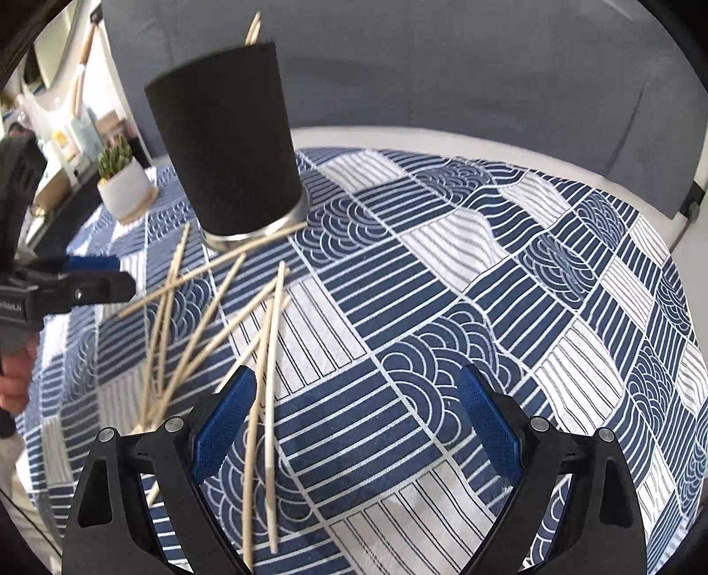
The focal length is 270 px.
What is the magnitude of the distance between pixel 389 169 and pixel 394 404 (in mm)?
248

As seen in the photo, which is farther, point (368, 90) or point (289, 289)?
point (368, 90)

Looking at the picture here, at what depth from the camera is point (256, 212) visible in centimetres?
20.6

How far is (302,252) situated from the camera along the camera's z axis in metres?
0.215

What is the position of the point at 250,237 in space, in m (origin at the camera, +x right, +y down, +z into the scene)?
(-0.088, -0.049, 0.217)

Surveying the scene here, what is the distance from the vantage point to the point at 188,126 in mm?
132

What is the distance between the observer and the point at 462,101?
0.283 metres

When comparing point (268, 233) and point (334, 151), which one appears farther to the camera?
point (334, 151)

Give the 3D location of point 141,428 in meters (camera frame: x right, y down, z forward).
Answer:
(-0.149, 0.095, 0.131)

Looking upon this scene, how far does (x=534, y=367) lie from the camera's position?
0.468 ft

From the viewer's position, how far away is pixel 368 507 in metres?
0.109

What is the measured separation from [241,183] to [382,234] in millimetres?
120

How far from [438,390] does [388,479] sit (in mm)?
58

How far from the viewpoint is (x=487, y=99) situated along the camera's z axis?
10.55 inches

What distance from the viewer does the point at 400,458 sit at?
0.124 meters

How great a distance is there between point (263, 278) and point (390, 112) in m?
0.305

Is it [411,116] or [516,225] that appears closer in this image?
[516,225]
